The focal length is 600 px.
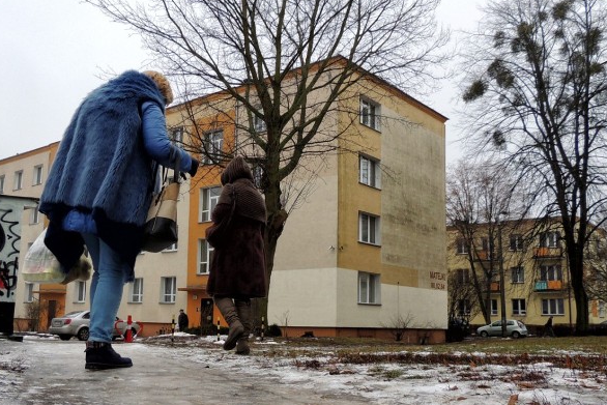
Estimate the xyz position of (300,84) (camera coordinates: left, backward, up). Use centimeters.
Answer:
(9, -1685, 325)

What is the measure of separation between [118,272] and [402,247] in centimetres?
2836

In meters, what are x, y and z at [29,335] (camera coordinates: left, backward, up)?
(14.02, -29.69, -6.78)

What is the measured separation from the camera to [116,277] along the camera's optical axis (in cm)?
428

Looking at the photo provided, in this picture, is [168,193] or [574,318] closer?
[168,193]

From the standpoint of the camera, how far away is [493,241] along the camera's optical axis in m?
42.2

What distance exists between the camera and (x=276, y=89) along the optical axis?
651 inches

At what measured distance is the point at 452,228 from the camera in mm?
44274

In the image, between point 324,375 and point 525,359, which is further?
point 525,359

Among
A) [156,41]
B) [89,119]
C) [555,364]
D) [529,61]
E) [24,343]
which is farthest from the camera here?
[529,61]

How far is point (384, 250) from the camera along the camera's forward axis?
3054 centimetres

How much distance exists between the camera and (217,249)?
698cm

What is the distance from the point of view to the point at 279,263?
94.0 ft

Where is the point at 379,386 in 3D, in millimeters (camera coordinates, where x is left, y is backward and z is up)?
(-502, -3970, -1220)

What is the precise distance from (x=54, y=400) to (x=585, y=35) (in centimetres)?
2859

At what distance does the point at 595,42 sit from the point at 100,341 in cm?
2731

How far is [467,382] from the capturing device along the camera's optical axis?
3937 mm

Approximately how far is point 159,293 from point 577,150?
2252cm

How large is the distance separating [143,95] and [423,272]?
30131 mm

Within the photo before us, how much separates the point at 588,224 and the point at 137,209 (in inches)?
1065

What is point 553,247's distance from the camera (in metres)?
28.5

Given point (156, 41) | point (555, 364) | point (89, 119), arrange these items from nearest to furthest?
1. point (89, 119)
2. point (555, 364)
3. point (156, 41)
